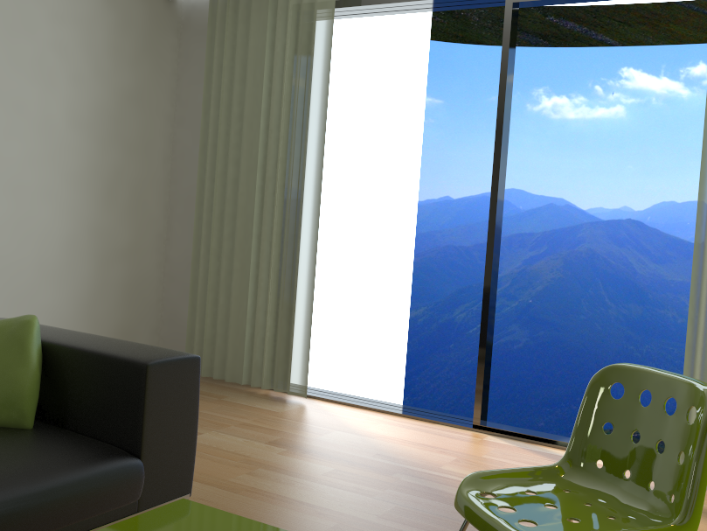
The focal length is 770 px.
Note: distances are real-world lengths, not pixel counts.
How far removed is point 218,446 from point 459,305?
7108 millimetres

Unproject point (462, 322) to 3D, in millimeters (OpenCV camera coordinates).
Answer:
(1486, 772, 10508)

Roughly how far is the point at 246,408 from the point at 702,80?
24.9 ft

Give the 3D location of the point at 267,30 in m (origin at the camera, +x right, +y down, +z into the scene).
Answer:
(-0.54, -1.49, 4.90)

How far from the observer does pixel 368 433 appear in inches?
162

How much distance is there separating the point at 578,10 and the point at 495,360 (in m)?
4.77

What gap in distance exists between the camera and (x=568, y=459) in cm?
217

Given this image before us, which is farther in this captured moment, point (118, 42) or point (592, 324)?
point (592, 324)

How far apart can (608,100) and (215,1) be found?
6.35 meters

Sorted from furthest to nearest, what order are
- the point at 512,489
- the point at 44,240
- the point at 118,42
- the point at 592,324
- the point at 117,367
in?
1. the point at 592,324
2. the point at 118,42
3. the point at 44,240
4. the point at 117,367
5. the point at 512,489

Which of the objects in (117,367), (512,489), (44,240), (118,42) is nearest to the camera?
(512,489)

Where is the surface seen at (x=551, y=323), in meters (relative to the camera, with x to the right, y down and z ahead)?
(2.63, 0.77, 10.22)

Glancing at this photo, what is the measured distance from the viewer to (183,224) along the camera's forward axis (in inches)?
214

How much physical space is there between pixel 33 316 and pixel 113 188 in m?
2.61

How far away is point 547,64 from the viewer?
10.2 m

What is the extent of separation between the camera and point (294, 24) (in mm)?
4818

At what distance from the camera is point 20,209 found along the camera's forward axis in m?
4.53

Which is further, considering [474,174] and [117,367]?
[474,174]

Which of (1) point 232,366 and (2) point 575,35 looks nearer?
(1) point 232,366

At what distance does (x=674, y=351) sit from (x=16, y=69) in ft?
26.7

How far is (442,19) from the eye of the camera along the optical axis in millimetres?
10310

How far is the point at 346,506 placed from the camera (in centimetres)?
303

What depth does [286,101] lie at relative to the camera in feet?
15.9
